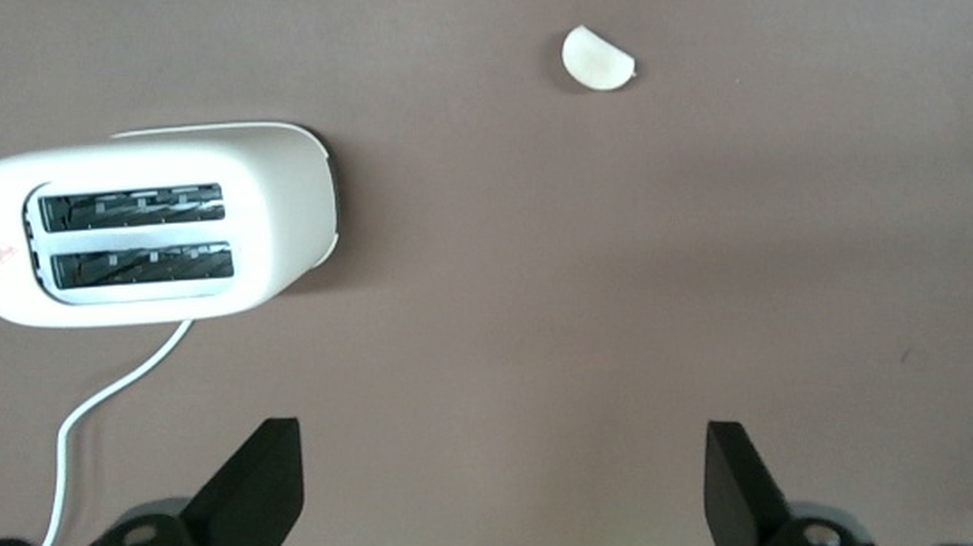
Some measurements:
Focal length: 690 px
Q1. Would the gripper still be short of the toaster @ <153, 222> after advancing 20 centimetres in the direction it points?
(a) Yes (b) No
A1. (a)

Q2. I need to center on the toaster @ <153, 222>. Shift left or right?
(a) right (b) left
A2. (b)

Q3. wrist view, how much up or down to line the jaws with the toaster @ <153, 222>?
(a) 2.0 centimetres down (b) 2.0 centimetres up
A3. (b)

